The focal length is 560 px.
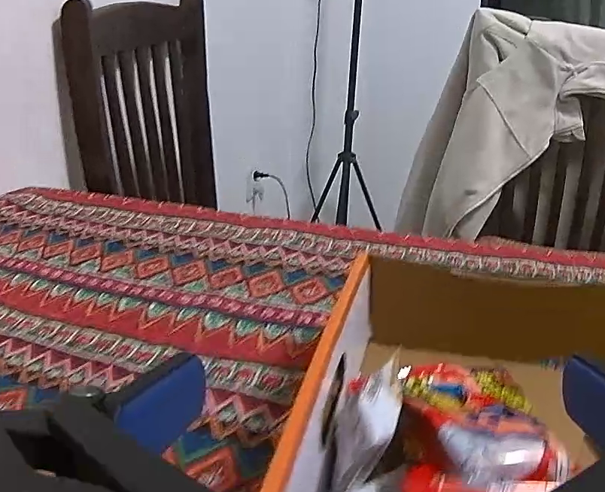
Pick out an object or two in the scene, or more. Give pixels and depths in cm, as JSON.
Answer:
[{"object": "white-and-dark packet", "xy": [368, 418], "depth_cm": 24.3}, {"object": "red packet", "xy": [481, 433], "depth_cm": 22.9}]

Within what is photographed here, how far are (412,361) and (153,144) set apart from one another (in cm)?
68.6

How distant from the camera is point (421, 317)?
375mm

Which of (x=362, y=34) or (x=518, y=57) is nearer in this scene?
(x=518, y=57)

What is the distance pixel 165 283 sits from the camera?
1.514ft

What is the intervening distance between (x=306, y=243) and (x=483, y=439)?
332 millimetres

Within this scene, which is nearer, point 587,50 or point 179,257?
point 179,257

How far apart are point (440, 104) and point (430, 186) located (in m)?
0.16

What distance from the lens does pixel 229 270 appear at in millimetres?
486

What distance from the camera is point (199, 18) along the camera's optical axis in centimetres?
98.4

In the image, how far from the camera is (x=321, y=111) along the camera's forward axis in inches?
66.82

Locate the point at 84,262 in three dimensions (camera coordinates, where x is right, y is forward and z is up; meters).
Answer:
(-0.199, 0.486, -0.016)

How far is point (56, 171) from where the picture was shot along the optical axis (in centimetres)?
73.5

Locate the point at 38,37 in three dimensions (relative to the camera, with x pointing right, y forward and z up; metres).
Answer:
(-0.352, 0.640, 0.262)

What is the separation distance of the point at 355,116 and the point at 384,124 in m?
0.10

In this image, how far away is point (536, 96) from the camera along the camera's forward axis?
0.95 m

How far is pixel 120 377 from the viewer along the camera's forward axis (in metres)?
0.35

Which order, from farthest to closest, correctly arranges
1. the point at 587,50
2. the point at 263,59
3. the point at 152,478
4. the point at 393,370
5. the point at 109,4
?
the point at 263,59
the point at 587,50
the point at 109,4
the point at 393,370
the point at 152,478
